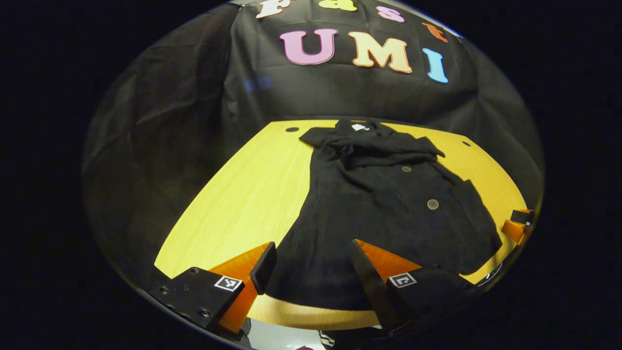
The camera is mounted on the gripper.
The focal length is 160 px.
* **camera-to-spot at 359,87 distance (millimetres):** 649
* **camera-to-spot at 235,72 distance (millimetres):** 620
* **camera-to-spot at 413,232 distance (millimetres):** 156
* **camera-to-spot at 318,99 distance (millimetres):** 726
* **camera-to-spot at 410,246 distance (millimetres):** 140
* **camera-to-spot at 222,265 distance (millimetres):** 82
